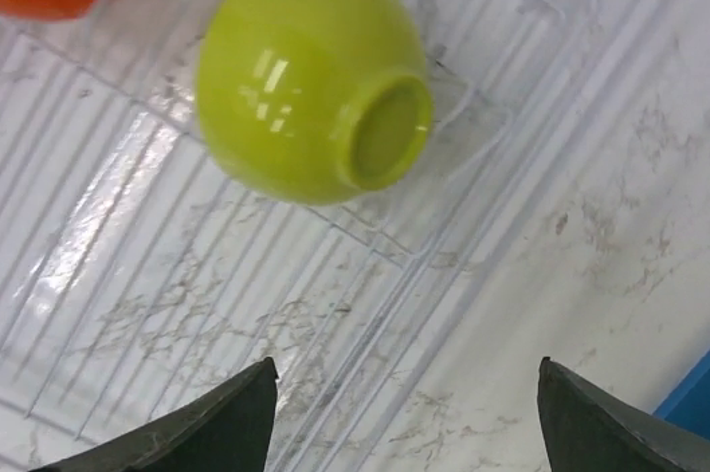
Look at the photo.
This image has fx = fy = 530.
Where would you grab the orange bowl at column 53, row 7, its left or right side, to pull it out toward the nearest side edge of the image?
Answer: left
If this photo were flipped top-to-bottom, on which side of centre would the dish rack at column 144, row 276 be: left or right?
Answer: left
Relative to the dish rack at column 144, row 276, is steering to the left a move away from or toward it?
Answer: toward
